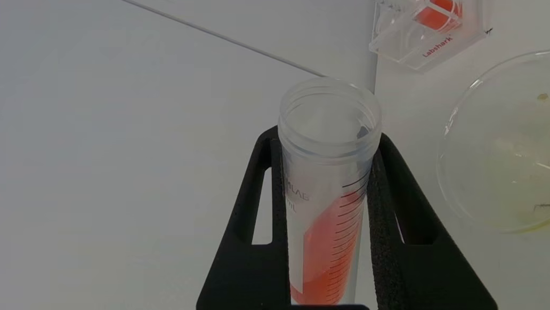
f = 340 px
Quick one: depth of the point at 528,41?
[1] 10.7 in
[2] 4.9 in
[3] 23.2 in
[1] 10.7 in

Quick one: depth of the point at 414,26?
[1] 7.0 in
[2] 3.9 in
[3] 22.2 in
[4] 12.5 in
[4] 12.5 in

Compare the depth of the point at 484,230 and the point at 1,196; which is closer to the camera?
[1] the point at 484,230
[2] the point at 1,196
[1] the point at 484,230

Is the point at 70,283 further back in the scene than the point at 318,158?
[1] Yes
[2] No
[1] Yes

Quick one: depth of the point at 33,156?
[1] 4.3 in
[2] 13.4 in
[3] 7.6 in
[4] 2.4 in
[2] 13.4 in

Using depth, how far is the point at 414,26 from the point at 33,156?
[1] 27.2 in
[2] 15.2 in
[2] 15.2 in

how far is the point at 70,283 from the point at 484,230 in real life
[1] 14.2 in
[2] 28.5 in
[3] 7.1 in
[1] 14.2 in

